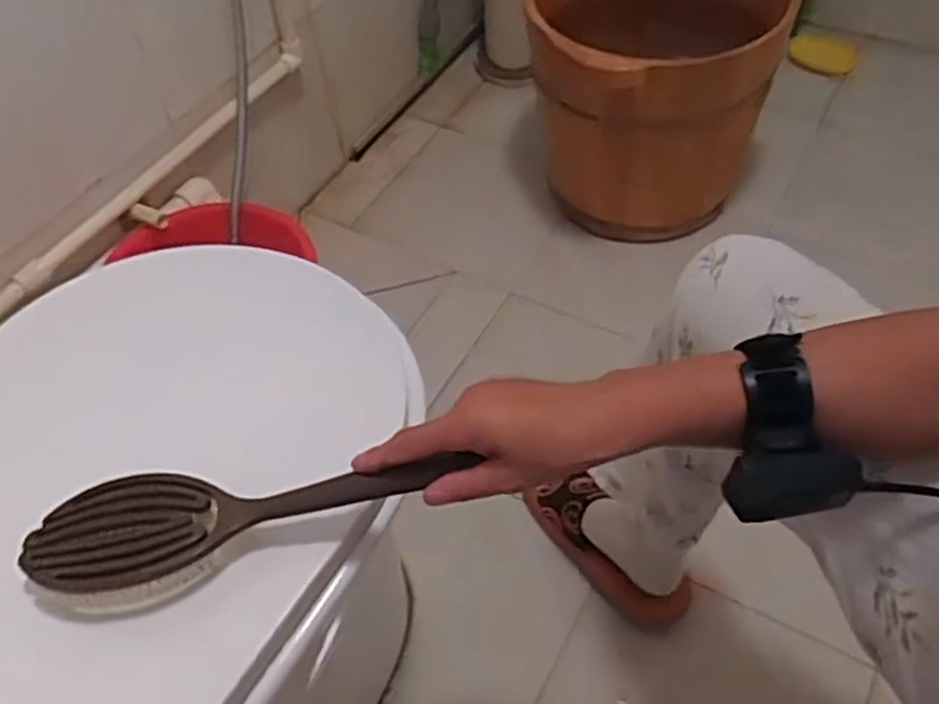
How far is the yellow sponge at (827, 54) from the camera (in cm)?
158.3
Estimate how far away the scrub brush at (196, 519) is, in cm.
50.9
